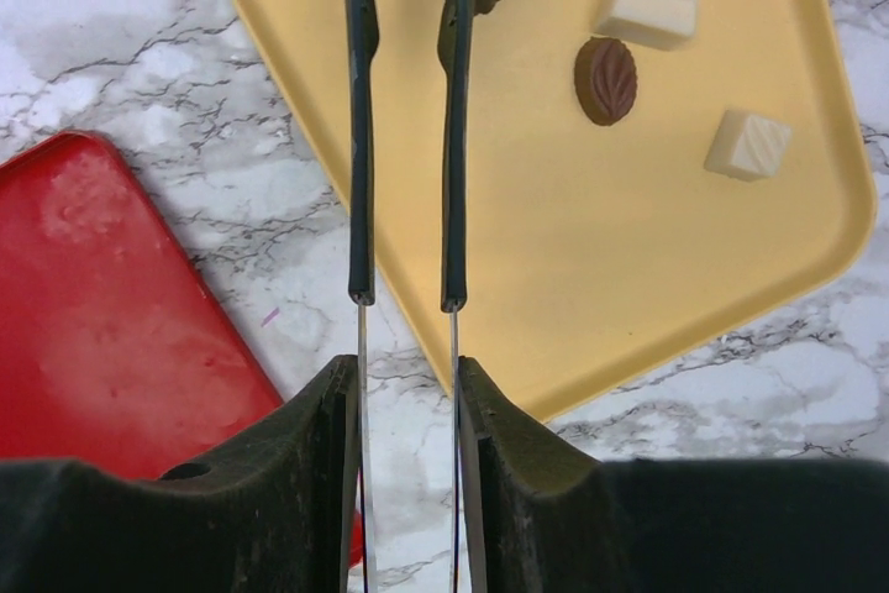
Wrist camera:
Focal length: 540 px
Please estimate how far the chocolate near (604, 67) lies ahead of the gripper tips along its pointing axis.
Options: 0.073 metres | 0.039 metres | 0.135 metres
0.135 metres

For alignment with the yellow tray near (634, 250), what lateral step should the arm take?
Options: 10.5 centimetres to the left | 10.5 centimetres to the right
10.5 centimetres to the right

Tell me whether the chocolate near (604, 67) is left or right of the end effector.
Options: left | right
right

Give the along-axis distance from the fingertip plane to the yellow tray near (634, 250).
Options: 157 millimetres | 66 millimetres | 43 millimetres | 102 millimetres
102 millimetres

